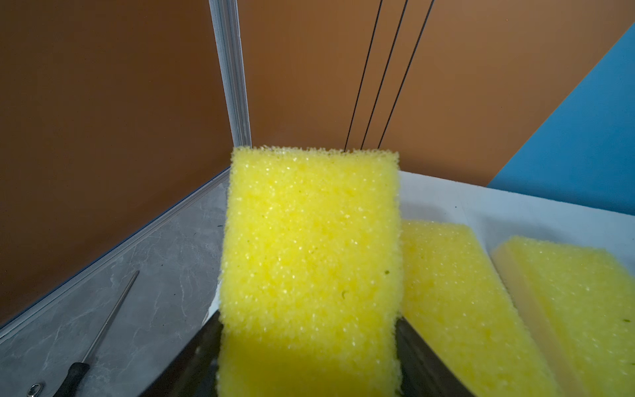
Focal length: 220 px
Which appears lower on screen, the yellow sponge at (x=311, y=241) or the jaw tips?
the jaw tips
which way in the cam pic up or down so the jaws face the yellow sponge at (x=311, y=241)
up
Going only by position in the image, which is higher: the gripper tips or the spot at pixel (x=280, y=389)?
the gripper tips
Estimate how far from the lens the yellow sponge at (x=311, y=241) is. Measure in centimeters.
8.0 centimetres
